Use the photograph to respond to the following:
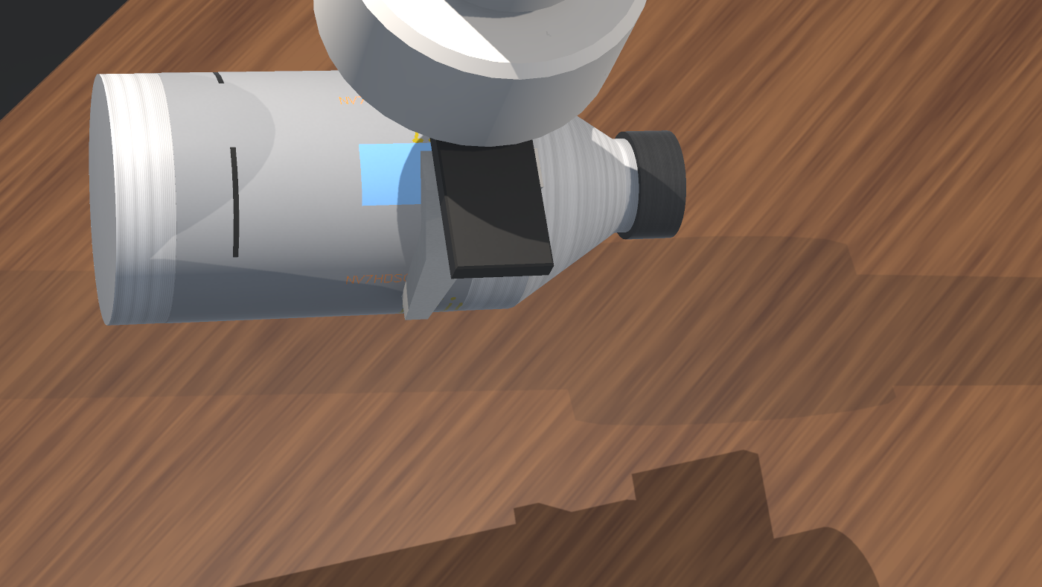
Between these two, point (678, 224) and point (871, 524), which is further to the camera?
point (871, 524)

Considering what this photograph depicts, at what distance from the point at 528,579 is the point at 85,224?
0.222 m

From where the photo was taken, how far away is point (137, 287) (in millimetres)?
597

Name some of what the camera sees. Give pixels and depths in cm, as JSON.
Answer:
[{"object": "bottle", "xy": [316, 199], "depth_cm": 59.9}]

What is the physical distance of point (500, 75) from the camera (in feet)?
1.684

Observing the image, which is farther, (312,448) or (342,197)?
(312,448)

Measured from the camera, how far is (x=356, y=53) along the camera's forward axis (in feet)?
1.735

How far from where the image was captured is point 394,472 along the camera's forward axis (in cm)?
83.6

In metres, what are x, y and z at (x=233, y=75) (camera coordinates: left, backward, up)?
(0.075, -0.615, 0.057)

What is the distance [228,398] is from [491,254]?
1.110 ft

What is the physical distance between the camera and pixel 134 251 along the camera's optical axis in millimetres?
590

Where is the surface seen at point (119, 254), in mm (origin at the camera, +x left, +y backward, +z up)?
(100, -589, 10)

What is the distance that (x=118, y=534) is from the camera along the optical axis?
0.828 metres

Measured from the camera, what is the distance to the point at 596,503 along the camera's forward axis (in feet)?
2.716

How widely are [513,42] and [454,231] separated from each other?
46 mm

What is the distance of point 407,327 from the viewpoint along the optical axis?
86.5cm

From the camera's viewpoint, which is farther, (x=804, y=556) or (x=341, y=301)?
(x=804, y=556)

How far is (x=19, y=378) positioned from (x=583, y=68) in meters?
0.400
